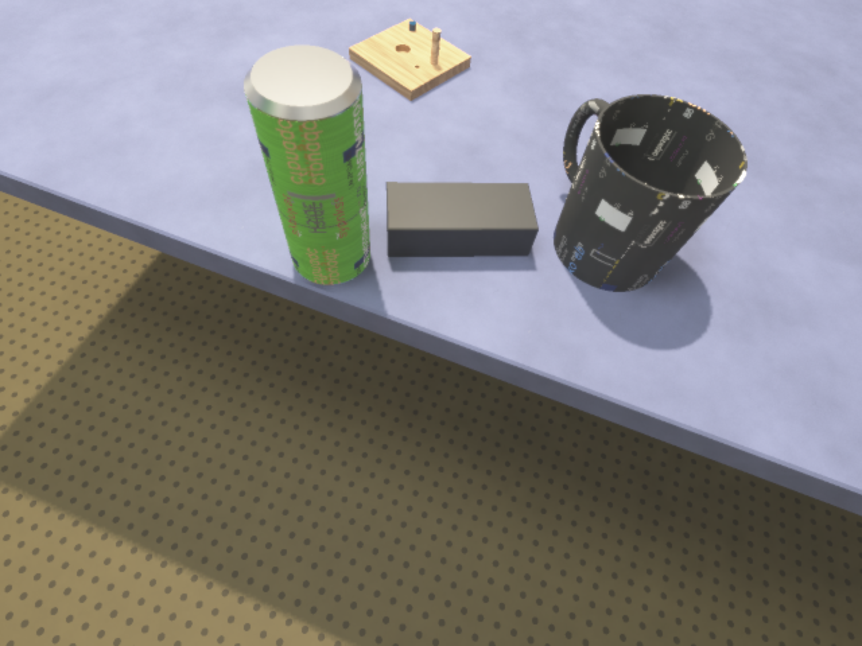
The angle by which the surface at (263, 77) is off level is 0 deg.
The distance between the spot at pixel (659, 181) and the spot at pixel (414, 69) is 23.4 cm.
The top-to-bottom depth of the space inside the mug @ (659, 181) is 9.0 cm.
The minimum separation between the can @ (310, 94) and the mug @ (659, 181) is 13.0 cm.
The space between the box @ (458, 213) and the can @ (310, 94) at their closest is 1.2 cm.
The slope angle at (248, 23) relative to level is 0 deg.
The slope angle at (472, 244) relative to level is 90 deg.
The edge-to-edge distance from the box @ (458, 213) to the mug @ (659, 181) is 2.0 cm.
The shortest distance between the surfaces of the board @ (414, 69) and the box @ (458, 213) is 12.9 cm.
